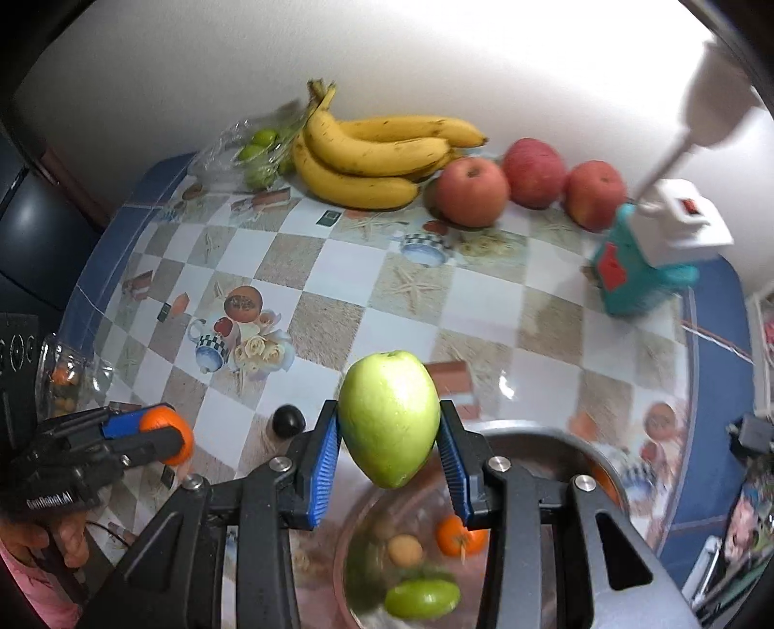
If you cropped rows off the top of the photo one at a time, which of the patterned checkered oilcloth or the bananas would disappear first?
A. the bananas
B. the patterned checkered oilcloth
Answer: A.
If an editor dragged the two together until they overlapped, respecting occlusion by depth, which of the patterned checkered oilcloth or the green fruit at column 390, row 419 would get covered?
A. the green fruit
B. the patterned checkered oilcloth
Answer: B.
